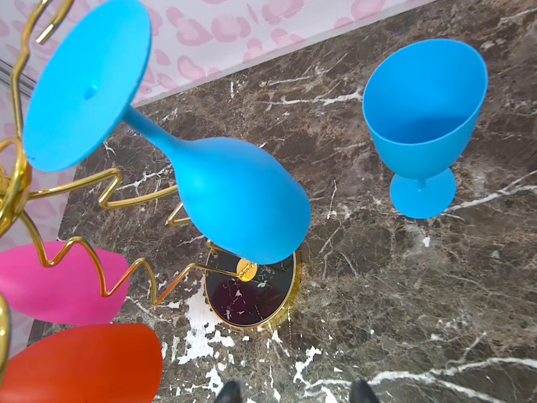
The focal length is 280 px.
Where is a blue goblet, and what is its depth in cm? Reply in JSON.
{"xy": [426, 85], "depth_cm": 24.5}
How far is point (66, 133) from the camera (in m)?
0.112
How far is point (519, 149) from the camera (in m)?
0.315
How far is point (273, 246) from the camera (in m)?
0.219
